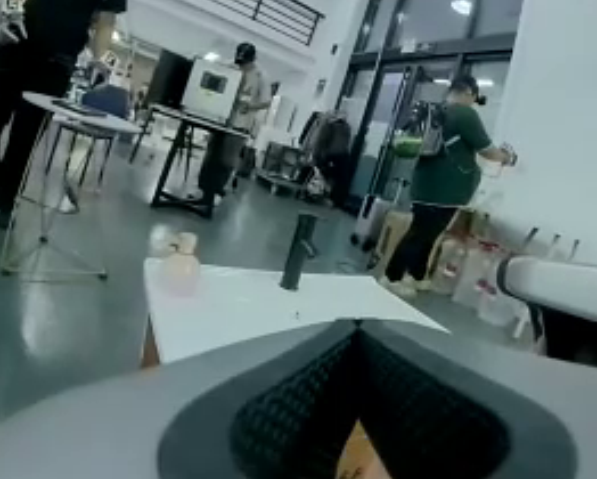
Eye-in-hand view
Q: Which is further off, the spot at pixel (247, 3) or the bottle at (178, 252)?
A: the spot at pixel (247, 3)
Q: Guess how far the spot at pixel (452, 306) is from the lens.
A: roughly 245.4 cm
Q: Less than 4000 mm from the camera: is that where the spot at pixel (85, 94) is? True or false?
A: true
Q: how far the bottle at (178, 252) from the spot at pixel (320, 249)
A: roughly 235.5 cm
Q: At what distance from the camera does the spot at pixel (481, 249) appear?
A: roughly 236.2 cm
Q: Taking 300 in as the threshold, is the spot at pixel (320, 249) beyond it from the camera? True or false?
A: false
